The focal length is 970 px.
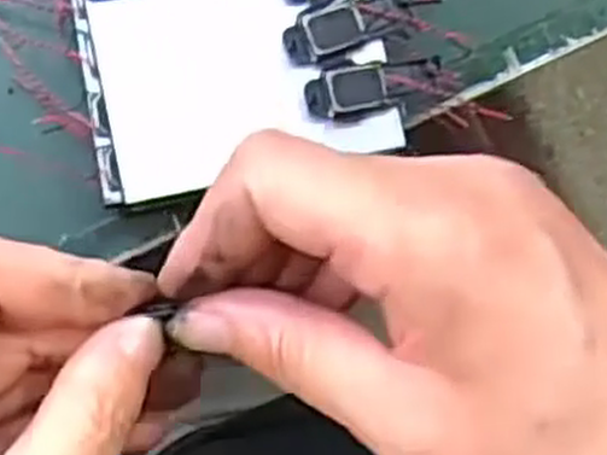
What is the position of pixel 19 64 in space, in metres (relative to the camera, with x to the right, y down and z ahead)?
(-0.084, -0.048, 0.280)

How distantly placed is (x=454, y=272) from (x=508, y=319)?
0.54 inches

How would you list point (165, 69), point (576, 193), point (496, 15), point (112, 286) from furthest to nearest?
point (576, 193), point (496, 15), point (165, 69), point (112, 286)

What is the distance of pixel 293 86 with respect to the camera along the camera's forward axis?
27.4cm

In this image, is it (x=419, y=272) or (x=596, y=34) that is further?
(x=596, y=34)

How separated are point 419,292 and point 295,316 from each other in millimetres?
36

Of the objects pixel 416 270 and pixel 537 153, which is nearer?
pixel 416 270

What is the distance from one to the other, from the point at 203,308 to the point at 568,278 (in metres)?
0.082

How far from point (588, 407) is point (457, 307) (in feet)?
0.102

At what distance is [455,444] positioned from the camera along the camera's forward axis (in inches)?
7.93

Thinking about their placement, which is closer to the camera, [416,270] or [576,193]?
[416,270]

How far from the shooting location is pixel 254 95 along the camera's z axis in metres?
0.273

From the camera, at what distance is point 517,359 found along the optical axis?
19.2 cm

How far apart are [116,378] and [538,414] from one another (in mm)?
90

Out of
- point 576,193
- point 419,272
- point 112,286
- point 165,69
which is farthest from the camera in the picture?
point 576,193

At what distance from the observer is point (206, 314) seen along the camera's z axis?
225mm

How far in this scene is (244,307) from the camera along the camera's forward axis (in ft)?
0.731

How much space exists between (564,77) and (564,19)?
797mm

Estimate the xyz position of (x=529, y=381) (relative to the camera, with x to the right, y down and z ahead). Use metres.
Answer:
(0.044, 0.030, 0.193)

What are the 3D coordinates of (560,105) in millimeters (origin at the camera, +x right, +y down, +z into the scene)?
(283, -135, 1078)

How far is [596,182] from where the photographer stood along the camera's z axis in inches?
42.71

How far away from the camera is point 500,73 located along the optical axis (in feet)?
1.001

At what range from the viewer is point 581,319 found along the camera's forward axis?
0.634 ft
